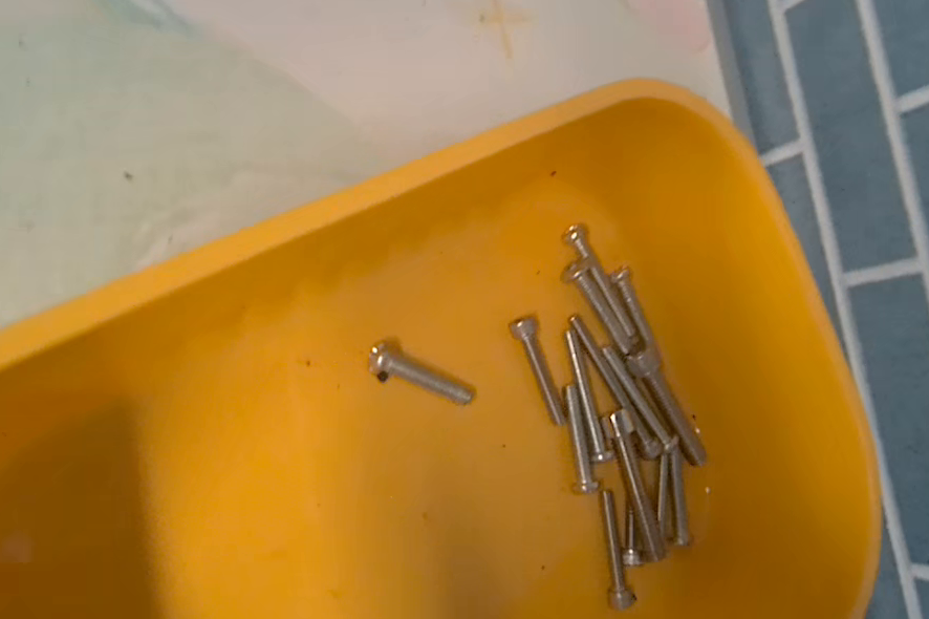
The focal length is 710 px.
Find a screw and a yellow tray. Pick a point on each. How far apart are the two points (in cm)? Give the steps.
Screw: at (387, 359), depth ≈ 21.6 cm
Yellow tray: at (149, 481), depth ≈ 18.0 cm
Offset across the image ≈ 6.0 cm
Depth offset = 21.6 - 18.0 = 3.6 cm
Straight-line distance = √(offset across the image² + depth offset²) = √(6.0² + 3.6²) = 7.0 cm
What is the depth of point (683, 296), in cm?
25.5
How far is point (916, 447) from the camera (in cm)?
31.7
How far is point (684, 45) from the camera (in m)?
0.33
